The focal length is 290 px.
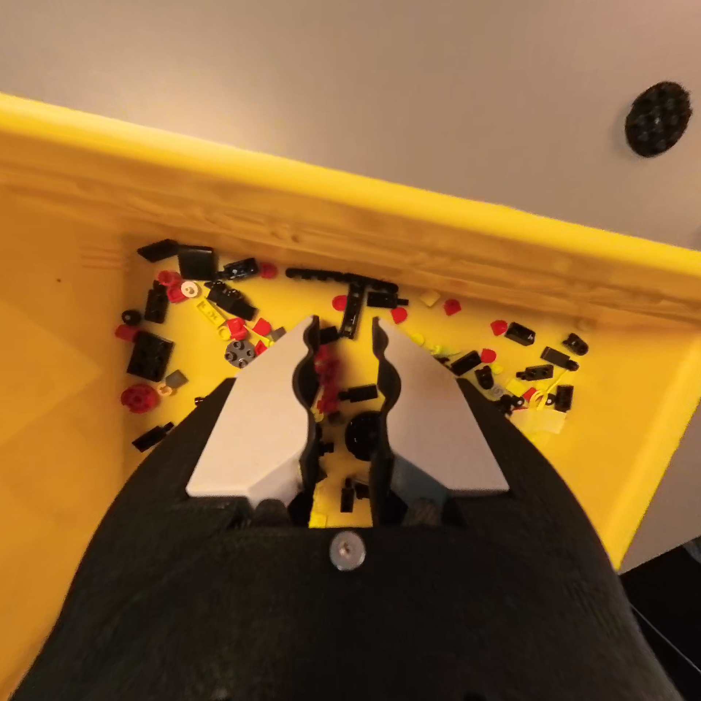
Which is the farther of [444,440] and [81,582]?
[444,440]

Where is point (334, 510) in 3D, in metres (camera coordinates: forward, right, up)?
(0.192, -0.011, -0.105)

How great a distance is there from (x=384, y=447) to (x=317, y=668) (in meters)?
0.041

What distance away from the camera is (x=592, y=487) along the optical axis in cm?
16.6

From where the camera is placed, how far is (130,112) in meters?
0.133

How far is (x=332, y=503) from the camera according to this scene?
19.0 cm

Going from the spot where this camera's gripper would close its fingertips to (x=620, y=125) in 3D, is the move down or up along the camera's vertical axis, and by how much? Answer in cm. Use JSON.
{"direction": "up", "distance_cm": 10.1}

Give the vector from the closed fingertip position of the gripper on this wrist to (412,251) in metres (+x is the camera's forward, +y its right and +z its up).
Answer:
(-0.067, 0.018, 0.014)

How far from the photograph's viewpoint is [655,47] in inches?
5.70

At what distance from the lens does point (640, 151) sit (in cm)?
15.4

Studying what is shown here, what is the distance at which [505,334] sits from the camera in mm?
171

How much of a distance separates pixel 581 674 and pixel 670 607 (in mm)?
619

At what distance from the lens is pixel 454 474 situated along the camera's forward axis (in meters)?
0.067

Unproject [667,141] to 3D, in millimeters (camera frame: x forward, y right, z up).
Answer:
(153, 164, 109)

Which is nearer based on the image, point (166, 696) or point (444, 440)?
point (166, 696)

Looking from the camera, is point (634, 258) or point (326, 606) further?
point (634, 258)

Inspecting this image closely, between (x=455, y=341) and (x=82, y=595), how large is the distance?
0.166 m

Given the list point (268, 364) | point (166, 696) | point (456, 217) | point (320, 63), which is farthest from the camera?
point (320, 63)

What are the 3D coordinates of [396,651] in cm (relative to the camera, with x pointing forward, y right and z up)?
(4.0, 0.6, -4.1)

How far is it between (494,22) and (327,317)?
6.23 inches

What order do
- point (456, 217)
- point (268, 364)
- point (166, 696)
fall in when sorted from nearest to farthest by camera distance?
point (166, 696) → point (456, 217) → point (268, 364)

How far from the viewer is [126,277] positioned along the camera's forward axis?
0.477ft

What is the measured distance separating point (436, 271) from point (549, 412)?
13.7 centimetres

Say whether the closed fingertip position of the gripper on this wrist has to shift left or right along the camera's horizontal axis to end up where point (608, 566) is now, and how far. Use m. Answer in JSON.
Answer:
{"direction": "right", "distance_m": 0.045}

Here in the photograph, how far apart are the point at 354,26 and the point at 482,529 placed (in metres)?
0.197

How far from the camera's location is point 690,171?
161 mm

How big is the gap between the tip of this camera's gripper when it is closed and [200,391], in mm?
93
